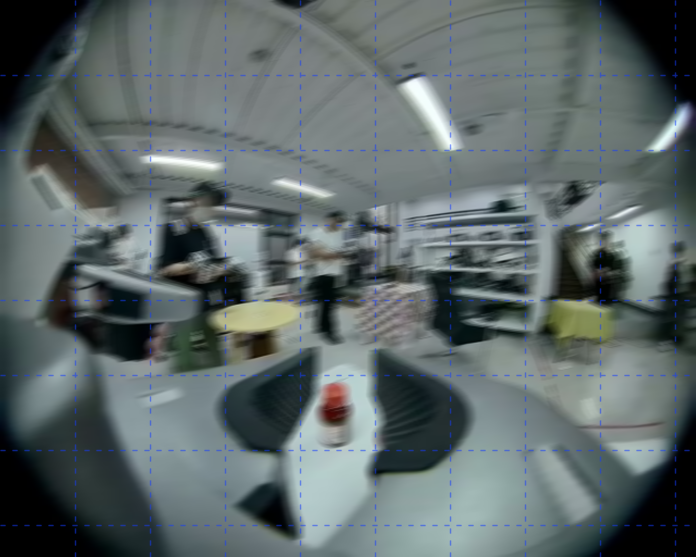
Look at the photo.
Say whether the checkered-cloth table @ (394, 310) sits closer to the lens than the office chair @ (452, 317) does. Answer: No
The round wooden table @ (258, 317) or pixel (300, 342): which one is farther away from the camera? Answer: pixel (300, 342)
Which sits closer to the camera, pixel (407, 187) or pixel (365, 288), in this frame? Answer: pixel (365, 288)
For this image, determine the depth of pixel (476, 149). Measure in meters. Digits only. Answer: 1.81
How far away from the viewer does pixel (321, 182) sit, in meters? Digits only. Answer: 3.49
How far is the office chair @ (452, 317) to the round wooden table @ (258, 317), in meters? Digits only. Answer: 1.54
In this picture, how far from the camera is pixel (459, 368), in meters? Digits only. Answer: 1.38
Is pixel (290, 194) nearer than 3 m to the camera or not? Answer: No
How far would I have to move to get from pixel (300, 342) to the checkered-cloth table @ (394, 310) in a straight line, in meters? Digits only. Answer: 1.31
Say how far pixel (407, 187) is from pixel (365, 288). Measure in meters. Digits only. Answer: 2.91
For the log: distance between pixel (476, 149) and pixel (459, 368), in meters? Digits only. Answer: 3.09
